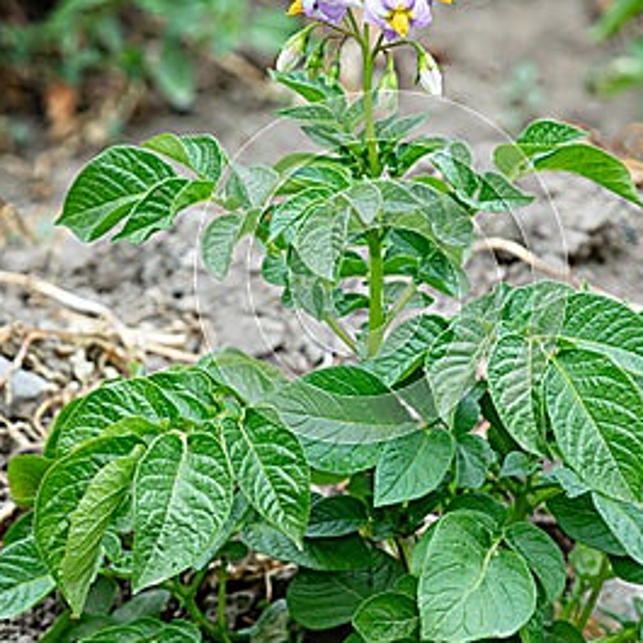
Depth to the green leaf at pixel (81, 510), please.
(A) 0.537 m
(B) 0.870 m
B

What's the range from the camera to the pebble at pixel (18, 379)?
(A) 0.318 m
(B) 0.168 m
(C) 1.131 m
(D) 0.599 m
C

Could you estimate how far the twig at pixel (522, 255) is from the camera?
(A) 0.501 m
(B) 0.793 m
(C) 0.317 m
(D) 1.253 m
D

Is the surface at (391, 158) in excess of 0.41 m from the lens?
(A) Yes
(B) No
A

the depth at the surface at (161, 306)?
(A) 5.419 m
(B) 1.247 m
(C) 2.599 m
B

Taking depth into account, what's the distance between the green leaf at pixel (81, 510) and the surface at (161, 306)?
(A) 0.182 m
(B) 0.382 m
B

If I'm looking through this camera, how far away is the surface at (8, 576)?
(A) 1.538 m
(B) 0.962 m
B

The surface at (95, 180) — depth?
(A) 0.569 m
(B) 0.912 m
(C) 2.346 m
(D) 1.463 m
B

